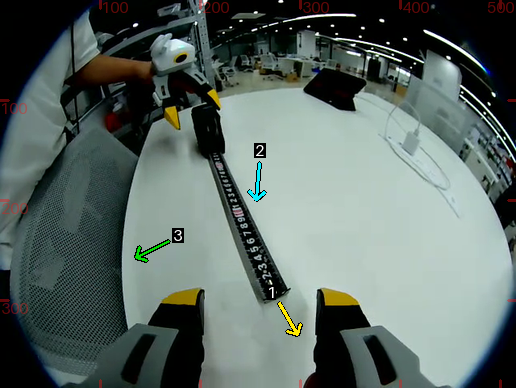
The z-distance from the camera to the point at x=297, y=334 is 12.0 centimeters.
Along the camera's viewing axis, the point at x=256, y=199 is 21.7 centimeters out.
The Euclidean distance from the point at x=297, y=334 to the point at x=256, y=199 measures 16.2 centimeters.
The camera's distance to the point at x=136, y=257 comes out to 17.0 centimeters.
